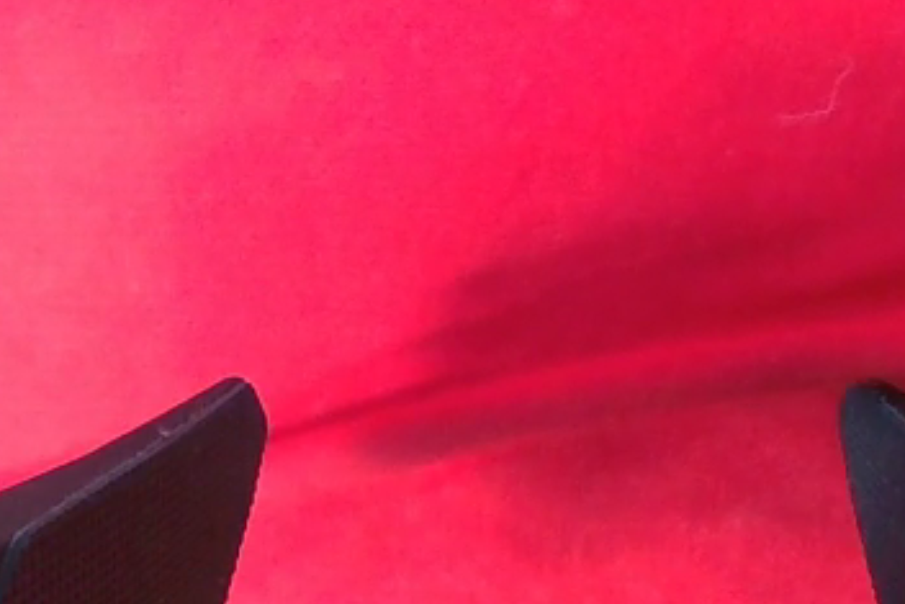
**Is the fingertip distance to the red cloth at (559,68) shorter than 3 cm?**
no

